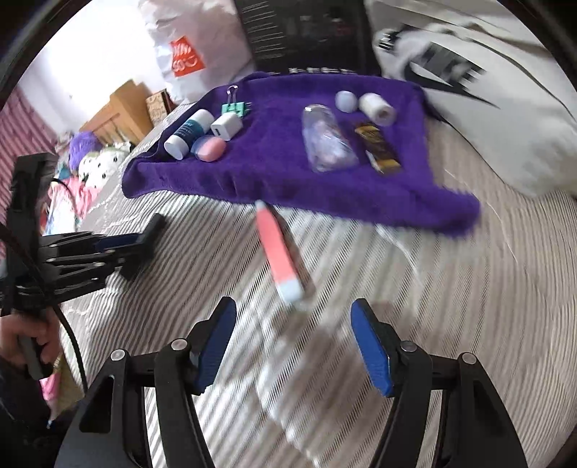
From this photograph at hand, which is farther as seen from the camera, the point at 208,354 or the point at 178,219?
the point at 178,219

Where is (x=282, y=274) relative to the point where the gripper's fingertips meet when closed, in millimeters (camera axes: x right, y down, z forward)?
(-8, -18, 12)

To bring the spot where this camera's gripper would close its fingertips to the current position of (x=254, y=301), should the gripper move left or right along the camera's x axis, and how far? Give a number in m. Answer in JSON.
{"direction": "left", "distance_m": 0.028}

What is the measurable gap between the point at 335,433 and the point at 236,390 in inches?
2.70

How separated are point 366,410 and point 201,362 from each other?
98 millimetres

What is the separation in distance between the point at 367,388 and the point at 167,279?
0.583 ft

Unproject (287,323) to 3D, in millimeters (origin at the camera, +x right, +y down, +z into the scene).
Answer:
(-4, 50, 136)

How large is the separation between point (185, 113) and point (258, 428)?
40.1 centimetres

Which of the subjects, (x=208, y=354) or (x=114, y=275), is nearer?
(x=208, y=354)

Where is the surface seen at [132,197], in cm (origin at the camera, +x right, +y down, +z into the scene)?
(-23.3, -6.8, 25.4)

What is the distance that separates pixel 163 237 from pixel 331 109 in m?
0.245

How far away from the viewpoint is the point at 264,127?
0.801 feet

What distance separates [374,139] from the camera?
0.181m

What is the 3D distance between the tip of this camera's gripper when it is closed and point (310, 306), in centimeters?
1.4

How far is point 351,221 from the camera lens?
16.1cm

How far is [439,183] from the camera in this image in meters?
0.161

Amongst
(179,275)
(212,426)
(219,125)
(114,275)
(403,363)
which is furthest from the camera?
(219,125)

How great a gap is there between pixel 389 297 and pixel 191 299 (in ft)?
0.474

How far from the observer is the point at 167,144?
0.237m

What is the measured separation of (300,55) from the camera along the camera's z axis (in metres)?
0.283

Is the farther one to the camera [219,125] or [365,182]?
[219,125]

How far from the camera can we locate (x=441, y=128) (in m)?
0.196

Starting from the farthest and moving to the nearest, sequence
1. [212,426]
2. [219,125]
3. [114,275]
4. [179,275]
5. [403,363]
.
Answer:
[219,125] → [114,275] → [179,275] → [212,426] → [403,363]

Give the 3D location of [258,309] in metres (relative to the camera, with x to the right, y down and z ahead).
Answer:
(-0.024, 0.044, 0.144)

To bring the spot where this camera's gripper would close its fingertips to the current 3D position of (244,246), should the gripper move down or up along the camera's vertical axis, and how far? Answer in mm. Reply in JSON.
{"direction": "up", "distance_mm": 36}

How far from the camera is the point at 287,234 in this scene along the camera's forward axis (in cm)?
16.9

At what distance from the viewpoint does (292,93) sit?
0.270m
